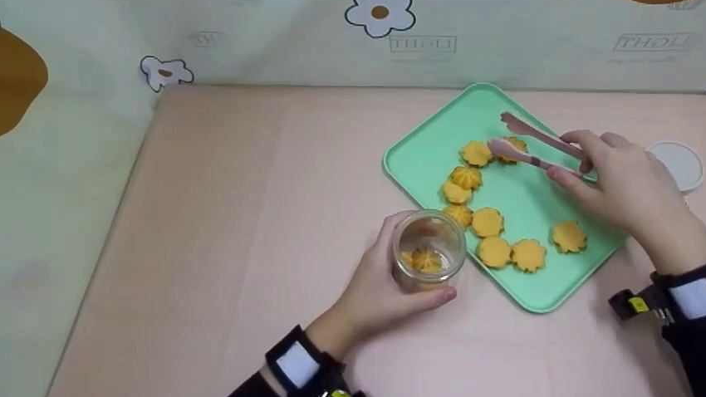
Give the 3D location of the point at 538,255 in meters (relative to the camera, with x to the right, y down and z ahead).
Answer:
(0.234, 0.071, 0.533)

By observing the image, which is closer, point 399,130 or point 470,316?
point 470,316

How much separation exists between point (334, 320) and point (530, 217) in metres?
0.288

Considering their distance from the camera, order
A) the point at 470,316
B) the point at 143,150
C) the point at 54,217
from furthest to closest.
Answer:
the point at 143,150 → the point at 54,217 → the point at 470,316

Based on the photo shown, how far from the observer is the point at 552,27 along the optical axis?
21.13 inches

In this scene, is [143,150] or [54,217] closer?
[54,217]

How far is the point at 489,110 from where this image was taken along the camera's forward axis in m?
0.643

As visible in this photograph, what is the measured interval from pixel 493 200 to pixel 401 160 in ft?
0.463

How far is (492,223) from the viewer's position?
55.1cm

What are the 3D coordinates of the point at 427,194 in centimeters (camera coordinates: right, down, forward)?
(10.5, -0.6, 60.0)

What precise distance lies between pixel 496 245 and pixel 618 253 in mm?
153

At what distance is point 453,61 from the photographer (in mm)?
618

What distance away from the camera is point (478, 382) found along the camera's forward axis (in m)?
0.491

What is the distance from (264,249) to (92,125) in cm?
28.9

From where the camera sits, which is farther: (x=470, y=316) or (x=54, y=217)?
(x=54, y=217)

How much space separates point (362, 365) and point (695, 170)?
1.635ft

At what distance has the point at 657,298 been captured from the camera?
41.7 centimetres

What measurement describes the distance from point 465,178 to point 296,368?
318 millimetres

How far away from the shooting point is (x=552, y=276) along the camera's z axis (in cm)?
52.4

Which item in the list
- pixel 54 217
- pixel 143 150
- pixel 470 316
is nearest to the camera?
pixel 470 316

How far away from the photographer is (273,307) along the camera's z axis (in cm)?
56.7

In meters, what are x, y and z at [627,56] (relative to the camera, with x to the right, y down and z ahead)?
(0.367, -0.188, 0.558)

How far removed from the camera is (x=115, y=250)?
0.621 meters
